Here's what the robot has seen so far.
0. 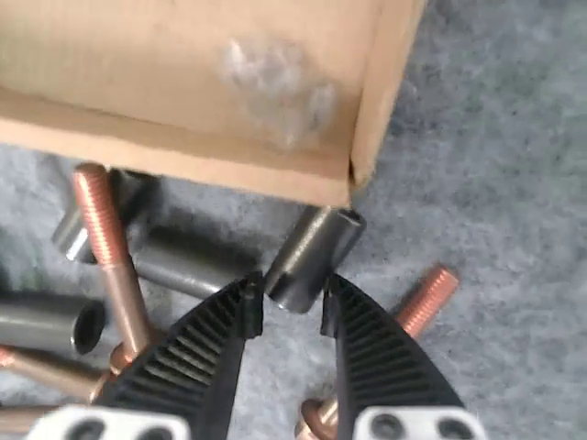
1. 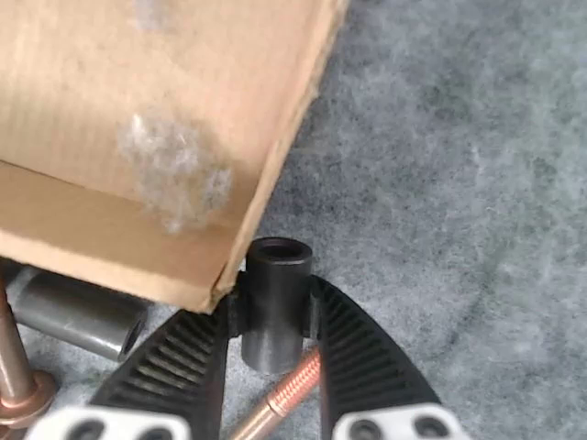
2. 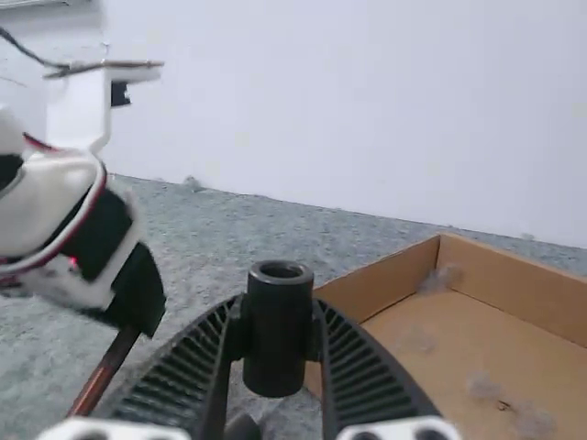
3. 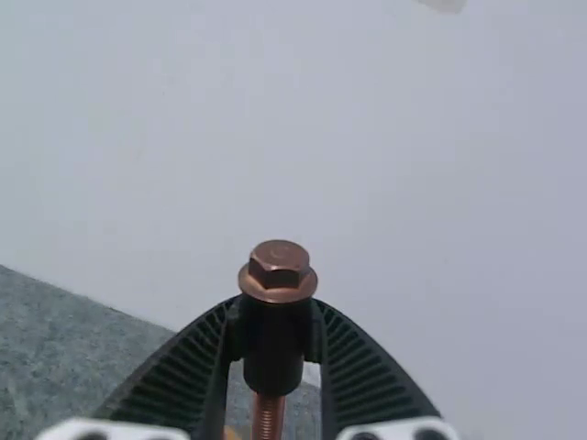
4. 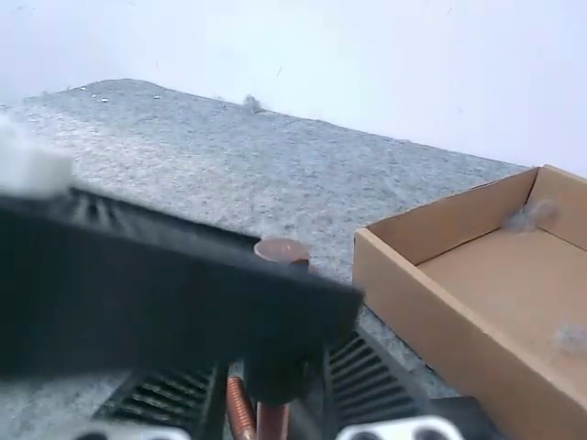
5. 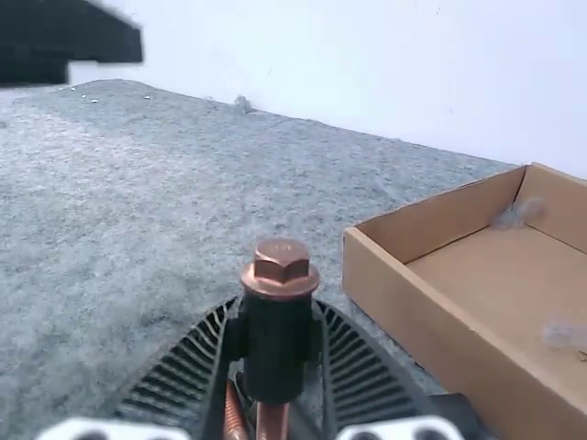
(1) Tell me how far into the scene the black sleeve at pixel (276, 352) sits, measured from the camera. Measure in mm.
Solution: around 112mm
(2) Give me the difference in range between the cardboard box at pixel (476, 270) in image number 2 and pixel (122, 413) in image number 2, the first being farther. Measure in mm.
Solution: around 211mm
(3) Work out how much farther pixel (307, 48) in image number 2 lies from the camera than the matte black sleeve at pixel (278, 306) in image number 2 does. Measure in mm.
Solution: around 321mm
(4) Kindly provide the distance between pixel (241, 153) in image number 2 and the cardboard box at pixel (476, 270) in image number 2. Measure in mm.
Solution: around 321mm
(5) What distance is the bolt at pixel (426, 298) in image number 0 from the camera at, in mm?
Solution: around 127mm
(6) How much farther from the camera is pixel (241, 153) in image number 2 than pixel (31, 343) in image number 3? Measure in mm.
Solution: 212mm
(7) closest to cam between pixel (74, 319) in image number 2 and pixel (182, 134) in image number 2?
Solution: pixel (74, 319) in image number 2
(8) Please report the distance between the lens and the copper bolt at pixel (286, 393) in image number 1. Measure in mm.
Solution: around 134mm
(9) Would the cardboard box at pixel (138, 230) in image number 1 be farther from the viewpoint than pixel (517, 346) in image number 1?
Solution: no
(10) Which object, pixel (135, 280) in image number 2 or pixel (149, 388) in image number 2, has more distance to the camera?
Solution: pixel (135, 280) in image number 2
